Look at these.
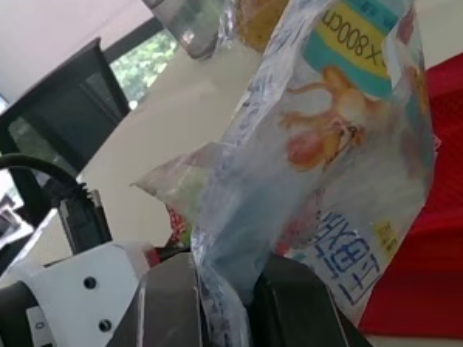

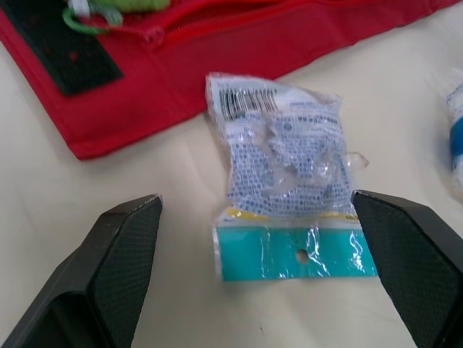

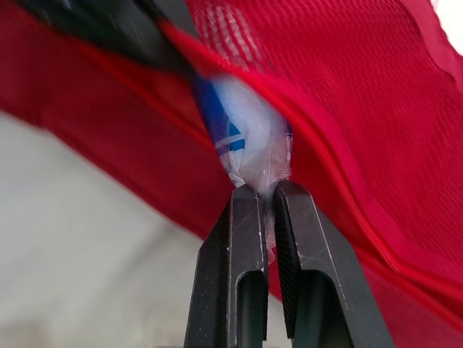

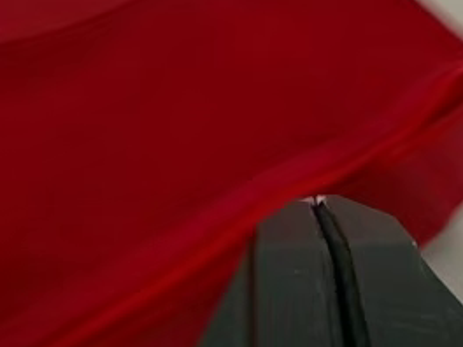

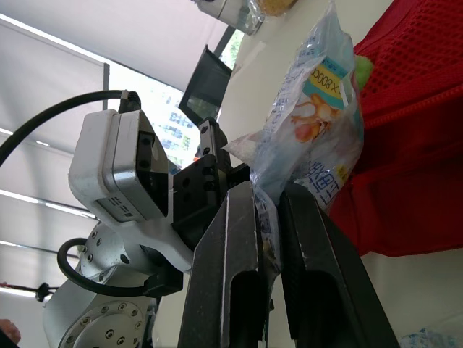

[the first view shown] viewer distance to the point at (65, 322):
26.3 cm
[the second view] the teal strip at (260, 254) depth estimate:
10.6 cm
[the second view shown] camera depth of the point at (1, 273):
8.0 cm
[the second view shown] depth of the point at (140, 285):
7.8 cm
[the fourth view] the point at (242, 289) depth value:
7.3 cm
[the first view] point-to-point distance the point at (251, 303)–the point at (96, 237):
21.8 cm
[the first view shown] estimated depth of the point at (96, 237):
28.5 cm
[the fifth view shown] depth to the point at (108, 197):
11.5 cm
